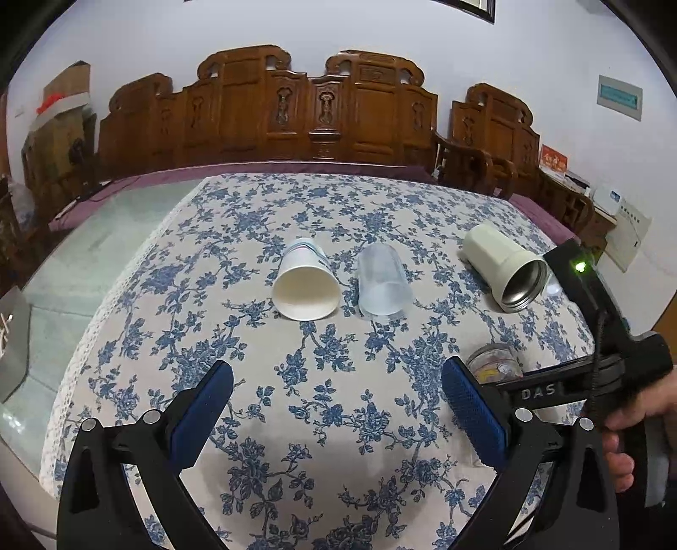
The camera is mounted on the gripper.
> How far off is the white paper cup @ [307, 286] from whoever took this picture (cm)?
26
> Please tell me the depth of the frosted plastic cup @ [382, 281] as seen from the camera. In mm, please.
262
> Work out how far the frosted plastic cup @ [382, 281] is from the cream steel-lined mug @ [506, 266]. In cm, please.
18
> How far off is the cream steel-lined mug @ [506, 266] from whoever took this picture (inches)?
11
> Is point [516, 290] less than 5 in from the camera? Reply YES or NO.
NO.
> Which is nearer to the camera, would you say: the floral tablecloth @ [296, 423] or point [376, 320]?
floral tablecloth @ [296, 423]
